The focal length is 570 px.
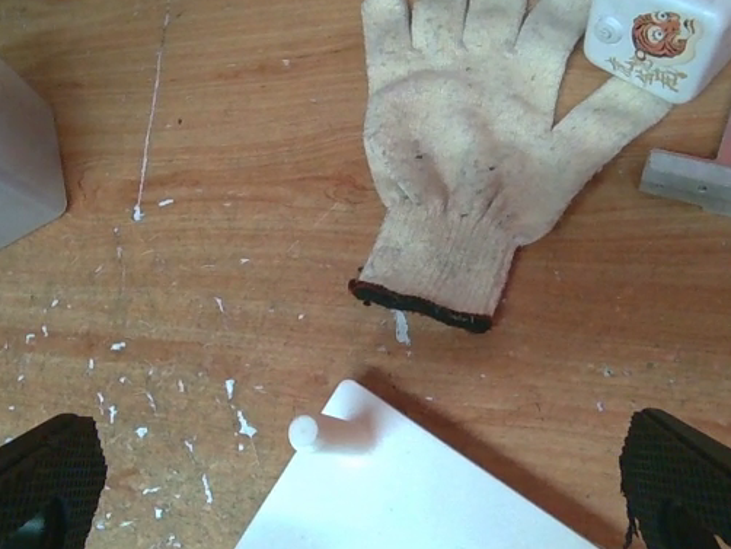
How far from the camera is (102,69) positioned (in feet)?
1.247

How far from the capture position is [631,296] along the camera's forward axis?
0.795ft

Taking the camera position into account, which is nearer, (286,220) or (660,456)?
(660,456)

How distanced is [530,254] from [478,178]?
0.140ft

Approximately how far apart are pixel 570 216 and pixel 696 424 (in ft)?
0.324

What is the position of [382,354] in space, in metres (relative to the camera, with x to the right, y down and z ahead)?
(0.008, 0.037, 0.264)

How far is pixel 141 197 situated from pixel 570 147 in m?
0.240

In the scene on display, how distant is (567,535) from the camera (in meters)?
0.209

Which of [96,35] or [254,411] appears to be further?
[96,35]

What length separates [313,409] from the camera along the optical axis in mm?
265

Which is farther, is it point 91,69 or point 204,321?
point 91,69

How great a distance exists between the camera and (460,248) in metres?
0.262

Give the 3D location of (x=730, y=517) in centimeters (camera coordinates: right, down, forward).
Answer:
(4.4, 2.9, 7.0)

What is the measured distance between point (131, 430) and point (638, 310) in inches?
9.68

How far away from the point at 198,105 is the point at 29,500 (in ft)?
0.999

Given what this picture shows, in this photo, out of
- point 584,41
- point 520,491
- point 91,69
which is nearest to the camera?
point 520,491

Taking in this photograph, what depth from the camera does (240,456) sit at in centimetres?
26.7

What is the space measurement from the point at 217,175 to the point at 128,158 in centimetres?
6.9

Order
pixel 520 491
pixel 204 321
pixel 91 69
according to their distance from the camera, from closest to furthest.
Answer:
pixel 520 491, pixel 204 321, pixel 91 69

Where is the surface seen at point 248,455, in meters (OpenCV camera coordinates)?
(-0.055, 0.084, 0.267)

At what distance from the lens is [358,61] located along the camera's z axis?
321 millimetres

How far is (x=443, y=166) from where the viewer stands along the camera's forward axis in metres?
0.279

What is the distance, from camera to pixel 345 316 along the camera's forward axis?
27.5 cm
